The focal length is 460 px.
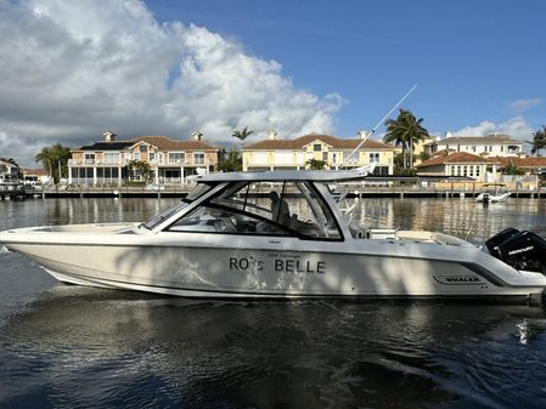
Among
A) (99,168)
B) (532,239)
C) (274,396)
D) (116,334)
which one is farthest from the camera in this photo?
(99,168)

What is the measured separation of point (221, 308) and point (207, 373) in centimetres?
202

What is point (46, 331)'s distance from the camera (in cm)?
626

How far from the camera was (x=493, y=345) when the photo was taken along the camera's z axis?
5773 mm

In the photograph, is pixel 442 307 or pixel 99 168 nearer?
pixel 442 307

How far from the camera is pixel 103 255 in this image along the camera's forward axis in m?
7.13

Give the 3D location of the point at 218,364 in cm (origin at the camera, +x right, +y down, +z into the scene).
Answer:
(-62, 181, 518)

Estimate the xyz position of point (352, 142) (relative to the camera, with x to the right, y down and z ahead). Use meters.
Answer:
(13.00, -10.19, 75.16)

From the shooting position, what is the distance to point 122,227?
336 inches

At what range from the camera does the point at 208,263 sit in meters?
6.97

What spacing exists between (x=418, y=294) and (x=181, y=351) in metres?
3.70

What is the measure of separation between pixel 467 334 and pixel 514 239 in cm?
211

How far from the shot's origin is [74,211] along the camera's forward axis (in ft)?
109

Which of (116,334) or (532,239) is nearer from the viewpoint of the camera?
(116,334)

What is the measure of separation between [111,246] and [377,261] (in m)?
4.01

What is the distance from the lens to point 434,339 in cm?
593

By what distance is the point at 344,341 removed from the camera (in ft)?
19.2

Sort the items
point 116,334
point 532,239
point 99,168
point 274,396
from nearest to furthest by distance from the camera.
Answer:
point 274,396
point 116,334
point 532,239
point 99,168

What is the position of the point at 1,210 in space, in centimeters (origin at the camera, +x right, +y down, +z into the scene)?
(-1946, 44, 3328)

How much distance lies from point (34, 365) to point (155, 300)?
2350mm

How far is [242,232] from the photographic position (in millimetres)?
6966

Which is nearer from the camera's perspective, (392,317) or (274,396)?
(274,396)

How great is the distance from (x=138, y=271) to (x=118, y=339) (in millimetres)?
1401
